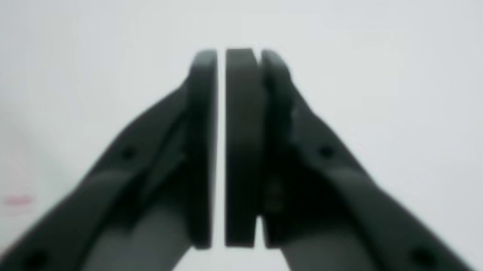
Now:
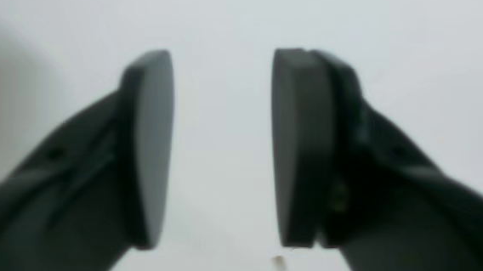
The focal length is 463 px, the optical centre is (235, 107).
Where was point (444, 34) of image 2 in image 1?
out of view
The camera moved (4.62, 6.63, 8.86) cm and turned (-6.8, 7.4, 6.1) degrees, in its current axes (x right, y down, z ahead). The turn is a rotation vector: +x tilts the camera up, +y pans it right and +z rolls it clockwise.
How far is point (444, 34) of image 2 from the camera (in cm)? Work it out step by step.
Same point in image 1: out of view, so can't triangulate
Depth by eye ~ 26.6 cm
